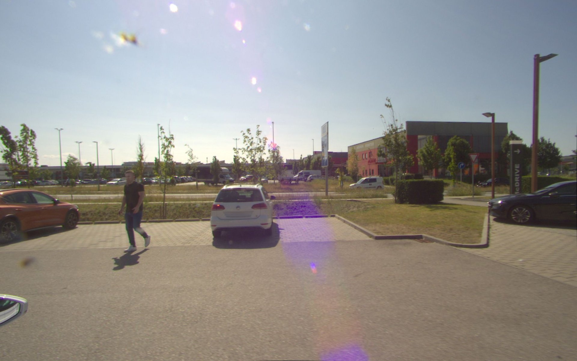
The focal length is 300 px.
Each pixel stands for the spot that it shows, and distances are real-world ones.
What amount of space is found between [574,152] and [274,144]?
1332 inches

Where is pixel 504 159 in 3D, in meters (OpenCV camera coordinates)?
(40.13, -4.77, 54.98)

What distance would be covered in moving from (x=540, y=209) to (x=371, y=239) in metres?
6.22

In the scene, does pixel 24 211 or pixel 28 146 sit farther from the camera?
pixel 28 146

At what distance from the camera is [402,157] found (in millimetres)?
18165

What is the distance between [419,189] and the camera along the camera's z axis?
689 inches

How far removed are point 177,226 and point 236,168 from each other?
183 feet

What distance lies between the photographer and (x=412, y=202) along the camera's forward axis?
17.6 meters

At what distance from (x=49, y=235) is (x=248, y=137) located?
9.68 metres

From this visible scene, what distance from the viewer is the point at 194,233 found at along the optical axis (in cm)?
924

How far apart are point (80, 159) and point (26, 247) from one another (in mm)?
48419

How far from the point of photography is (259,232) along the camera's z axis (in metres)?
9.26

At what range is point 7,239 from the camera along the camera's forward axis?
27.1 feet

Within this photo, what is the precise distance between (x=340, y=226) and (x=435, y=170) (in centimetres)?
5684

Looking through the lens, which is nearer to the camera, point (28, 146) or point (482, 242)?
point (482, 242)

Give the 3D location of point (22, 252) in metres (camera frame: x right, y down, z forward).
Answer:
(-6.34, 1.52, 7.02)

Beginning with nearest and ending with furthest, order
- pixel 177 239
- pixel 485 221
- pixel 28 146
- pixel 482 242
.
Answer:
pixel 482 242 < pixel 177 239 < pixel 485 221 < pixel 28 146

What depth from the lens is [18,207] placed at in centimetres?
866

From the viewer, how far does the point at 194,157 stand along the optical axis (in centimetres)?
4567

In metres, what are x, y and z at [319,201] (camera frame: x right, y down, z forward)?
(2.17, 1.03, 20.64)

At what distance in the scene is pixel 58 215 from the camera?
10324 mm

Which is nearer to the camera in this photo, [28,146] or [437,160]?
[28,146]

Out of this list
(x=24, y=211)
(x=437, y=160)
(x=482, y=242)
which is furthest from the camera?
(x=437, y=160)
